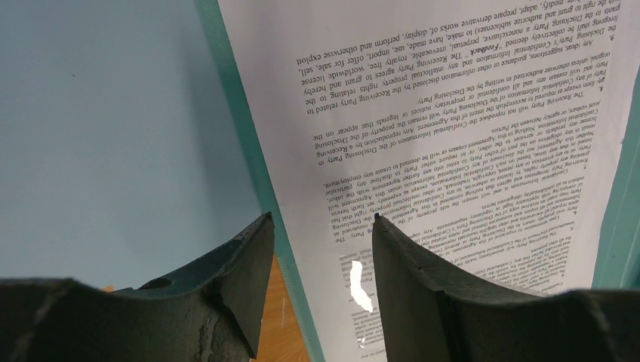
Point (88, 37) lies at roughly 117 mm from the camera.
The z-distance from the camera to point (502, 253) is 213 mm.
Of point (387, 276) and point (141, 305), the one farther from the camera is point (387, 276).
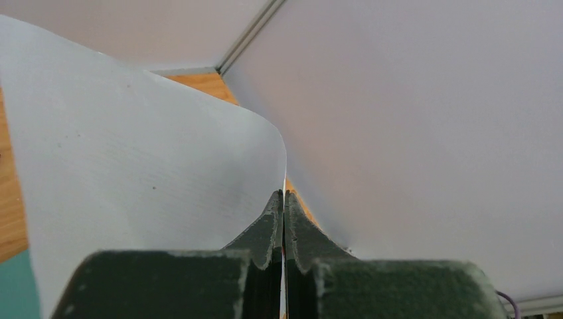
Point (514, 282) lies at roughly 728 mm from the camera.
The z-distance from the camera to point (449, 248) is 782 mm.
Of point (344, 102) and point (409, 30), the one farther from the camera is point (344, 102).
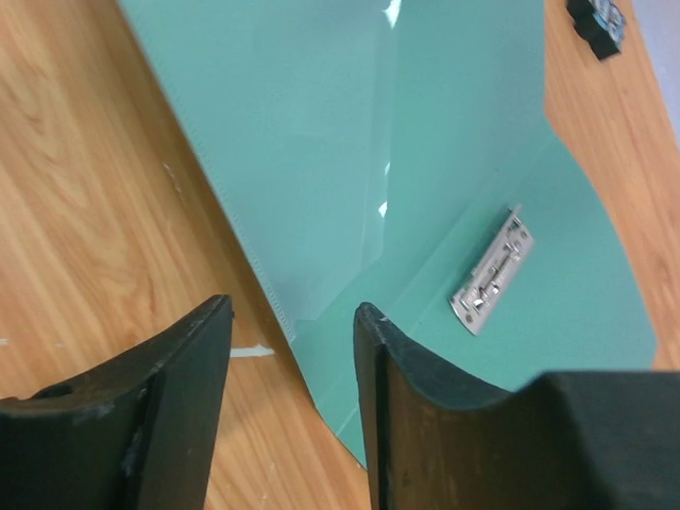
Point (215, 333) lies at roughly 124 mm from the camera.
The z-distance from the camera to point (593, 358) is 371 mm.
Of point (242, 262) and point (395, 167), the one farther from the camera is point (395, 167).
